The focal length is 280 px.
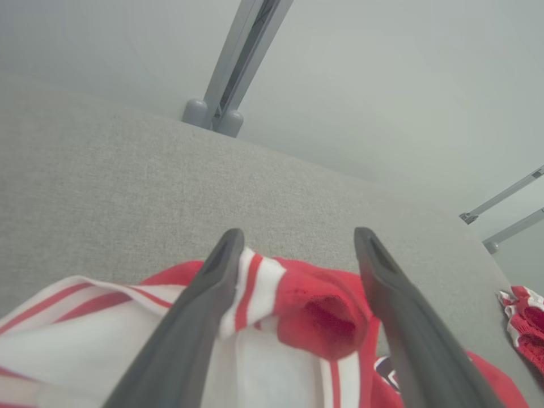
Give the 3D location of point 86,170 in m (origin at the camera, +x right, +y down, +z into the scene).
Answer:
(-0.130, -0.023, 0.211)

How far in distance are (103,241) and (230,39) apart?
43.4cm

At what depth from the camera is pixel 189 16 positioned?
454 millimetres

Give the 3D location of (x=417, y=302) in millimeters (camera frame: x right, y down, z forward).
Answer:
(38, 26, 67)

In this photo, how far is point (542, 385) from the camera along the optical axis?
1.002 ft

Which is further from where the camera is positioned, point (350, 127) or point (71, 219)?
point (350, 127)

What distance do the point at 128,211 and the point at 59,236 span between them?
42 millimetres

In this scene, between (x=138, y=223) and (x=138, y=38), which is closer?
(x=138, y=223)

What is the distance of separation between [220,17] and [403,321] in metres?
0.526

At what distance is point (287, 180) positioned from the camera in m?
0.321

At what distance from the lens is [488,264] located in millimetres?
455

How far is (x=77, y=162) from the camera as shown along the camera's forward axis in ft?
0.700

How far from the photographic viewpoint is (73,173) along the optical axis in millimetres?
205

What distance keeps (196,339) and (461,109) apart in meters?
0.799

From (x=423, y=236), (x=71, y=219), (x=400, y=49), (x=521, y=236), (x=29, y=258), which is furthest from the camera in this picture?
(x=521, y=236)

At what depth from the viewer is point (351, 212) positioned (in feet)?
1.112

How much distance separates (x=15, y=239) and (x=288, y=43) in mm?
495

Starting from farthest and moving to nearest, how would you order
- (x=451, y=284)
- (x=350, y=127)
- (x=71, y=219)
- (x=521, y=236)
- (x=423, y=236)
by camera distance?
1. (x=521, y=236)
2. (x=350, y=127)
3. (x=423, y=236)
4. (x=451, y=284)
5. (x=71, y=219)

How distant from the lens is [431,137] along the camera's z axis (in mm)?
701

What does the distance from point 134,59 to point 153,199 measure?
0.390 meters

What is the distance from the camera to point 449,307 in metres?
0.303

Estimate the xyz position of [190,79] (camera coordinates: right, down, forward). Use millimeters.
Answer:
(-146, -227, 532)

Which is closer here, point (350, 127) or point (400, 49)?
point (400, 49)
